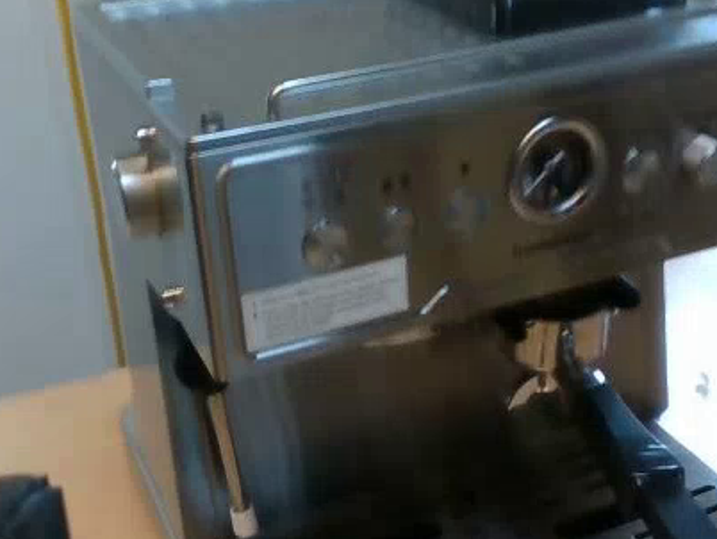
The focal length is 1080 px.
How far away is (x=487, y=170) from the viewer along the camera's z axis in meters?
0.427

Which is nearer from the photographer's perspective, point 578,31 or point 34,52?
point 578,31

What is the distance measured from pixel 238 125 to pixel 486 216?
11.1cm

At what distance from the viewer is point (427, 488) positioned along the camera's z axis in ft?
2.032

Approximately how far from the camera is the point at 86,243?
1259mm

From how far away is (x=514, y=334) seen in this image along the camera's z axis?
52.9 centimetres

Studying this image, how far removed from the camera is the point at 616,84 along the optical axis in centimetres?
43.6

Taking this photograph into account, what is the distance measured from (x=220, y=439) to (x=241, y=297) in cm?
15.2

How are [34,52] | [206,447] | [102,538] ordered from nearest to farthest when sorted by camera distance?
[206,447], [102,538], [34,52]

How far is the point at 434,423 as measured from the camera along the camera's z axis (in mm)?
614

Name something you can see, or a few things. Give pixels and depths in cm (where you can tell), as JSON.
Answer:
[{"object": "yellow cable", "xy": [74, 82]}, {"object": "round gauge", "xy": [559, 168], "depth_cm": 44.1}, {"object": "holder", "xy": [546, 368], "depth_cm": 54.3}, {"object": "machine", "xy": [377, 297], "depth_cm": 43.0}]

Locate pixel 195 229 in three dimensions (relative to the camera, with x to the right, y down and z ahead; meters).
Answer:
(-0.059, -0.015, 0.395)

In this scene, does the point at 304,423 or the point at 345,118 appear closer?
the point at 345,118

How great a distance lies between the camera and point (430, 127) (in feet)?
1.342

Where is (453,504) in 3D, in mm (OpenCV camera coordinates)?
(54, 132, 605)

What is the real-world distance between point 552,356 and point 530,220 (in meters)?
0.116

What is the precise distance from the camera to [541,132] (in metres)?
0.430

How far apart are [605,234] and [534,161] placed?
54mm
